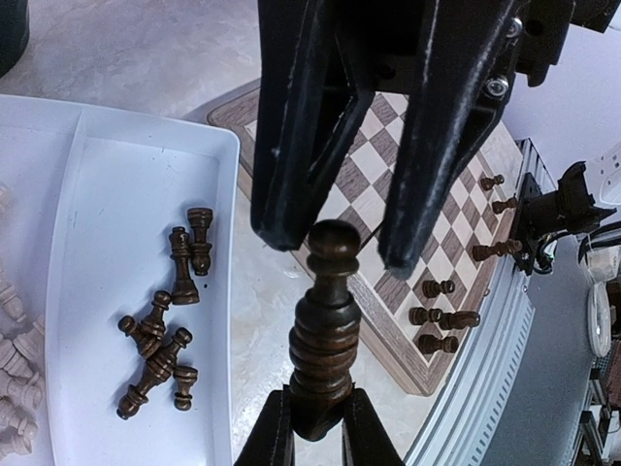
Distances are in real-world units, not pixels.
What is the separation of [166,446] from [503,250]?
33.4 centimetres

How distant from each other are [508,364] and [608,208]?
25.2cm

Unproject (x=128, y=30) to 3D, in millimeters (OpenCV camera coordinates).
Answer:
(-152, -168, 222)

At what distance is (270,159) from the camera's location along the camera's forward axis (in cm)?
6.5

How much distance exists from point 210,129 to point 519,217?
1.491ft

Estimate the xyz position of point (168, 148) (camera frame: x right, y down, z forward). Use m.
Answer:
(-0.099, -0.059, 0.218)

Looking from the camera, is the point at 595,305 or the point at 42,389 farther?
the point at 595,305

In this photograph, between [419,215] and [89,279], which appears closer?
[419,215]

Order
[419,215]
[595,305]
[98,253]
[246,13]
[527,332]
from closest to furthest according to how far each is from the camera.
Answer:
[419,215]
[98,253]
[246,13]
[527,332]
[595,305]

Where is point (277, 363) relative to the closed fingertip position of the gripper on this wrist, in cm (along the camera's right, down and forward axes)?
(-2.5, 4.1, 13.6)

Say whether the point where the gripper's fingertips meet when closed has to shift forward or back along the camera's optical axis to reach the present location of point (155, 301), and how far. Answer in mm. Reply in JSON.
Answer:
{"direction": "forward", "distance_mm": 93}

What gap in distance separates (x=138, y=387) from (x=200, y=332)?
0.054m

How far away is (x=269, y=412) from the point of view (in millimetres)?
76

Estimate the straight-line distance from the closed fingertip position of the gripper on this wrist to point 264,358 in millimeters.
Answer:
140

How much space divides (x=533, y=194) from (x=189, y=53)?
21.87 inches

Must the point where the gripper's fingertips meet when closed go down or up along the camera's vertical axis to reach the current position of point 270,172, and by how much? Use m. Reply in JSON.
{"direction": "up", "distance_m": 0.062}

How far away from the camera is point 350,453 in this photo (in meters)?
0.061

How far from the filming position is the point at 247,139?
0.229 m

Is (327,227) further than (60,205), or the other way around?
(60,205)

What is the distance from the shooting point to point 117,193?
0.196 m

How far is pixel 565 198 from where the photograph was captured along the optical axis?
0.402m

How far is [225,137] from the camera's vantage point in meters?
0.210

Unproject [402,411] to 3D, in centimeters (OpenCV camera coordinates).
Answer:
(8.2, 16.1, 27.5)

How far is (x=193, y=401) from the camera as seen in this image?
0.191 m

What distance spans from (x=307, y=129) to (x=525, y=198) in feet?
1.779

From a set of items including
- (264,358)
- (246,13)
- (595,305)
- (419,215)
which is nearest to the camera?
(419,215)

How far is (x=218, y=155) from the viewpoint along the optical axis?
0.232 meters
